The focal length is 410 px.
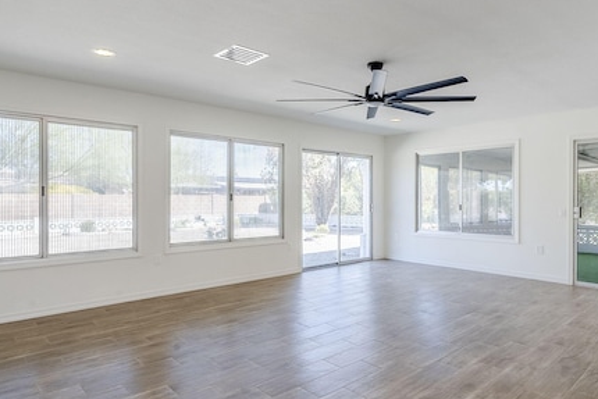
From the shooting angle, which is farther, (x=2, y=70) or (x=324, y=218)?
(x=324, y=218)

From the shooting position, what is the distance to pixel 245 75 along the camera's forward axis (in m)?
4.54

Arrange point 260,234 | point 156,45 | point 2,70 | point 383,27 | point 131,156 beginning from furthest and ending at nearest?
point 260,234
point 131,156
point 2,70
point 156,45
point 383,27

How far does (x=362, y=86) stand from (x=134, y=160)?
3.10 meters

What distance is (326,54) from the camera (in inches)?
148

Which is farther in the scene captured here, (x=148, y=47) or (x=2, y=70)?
(x=2, y=70)

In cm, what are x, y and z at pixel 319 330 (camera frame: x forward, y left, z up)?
(407, -21, -131)

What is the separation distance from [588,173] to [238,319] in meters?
5.38

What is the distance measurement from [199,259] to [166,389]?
3.21m

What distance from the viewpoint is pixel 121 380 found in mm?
3067

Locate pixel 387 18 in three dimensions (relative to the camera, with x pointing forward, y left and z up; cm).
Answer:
(298, -66, 134)

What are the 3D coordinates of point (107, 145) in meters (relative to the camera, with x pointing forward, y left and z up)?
(5.33, 2.39, 0.69)

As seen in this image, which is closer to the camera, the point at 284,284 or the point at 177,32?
the point at 177,32

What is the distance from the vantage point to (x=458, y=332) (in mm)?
3881

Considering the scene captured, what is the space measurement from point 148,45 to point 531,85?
416cm

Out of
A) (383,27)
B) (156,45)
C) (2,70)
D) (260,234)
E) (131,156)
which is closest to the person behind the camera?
(383,27)

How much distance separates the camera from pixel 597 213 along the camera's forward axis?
583 centimetres

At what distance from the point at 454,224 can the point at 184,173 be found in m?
4.91

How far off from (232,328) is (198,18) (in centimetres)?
286

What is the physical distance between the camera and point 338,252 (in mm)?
7962

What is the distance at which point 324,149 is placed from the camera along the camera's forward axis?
7.54 m

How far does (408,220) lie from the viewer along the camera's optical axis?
324 inches

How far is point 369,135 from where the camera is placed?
328 inches
